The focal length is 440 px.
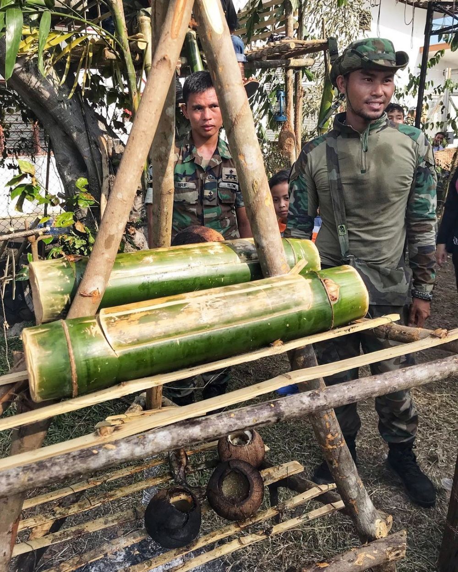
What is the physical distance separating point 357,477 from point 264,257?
3.38 feet

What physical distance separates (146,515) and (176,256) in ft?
4.45

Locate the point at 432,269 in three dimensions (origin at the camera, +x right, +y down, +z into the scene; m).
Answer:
(1.18, -0.10, 2.56)

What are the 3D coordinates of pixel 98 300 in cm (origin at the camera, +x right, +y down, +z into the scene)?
(-38, 4, 127)

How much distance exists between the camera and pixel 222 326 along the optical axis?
4.24 feet

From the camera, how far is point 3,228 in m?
8.87

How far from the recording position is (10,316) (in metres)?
5.16

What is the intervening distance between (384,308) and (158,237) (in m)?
1.37

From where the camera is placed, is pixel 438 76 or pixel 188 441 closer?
pixel 188 441

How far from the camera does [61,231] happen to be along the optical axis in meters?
4.41

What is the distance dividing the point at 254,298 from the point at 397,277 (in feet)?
4.81

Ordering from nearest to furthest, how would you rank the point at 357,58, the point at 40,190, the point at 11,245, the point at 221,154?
the point at 357,58, the point at 221,154, the point at 40,190, the point at 11,245

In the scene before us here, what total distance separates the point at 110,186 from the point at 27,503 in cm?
297

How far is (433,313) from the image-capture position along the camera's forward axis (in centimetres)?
537

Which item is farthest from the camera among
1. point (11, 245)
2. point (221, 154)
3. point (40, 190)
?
point (11, 245)

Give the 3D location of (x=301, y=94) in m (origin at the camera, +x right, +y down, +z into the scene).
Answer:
(0.97, -2.56, 5.91)

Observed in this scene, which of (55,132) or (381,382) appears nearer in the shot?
(381,382)

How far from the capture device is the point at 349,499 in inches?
71.4

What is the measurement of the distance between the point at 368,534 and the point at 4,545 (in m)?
1.40

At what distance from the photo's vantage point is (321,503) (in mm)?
2598

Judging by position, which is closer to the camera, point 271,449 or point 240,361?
point 240,361

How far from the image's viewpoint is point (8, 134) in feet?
17.4

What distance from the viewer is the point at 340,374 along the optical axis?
2.70 m
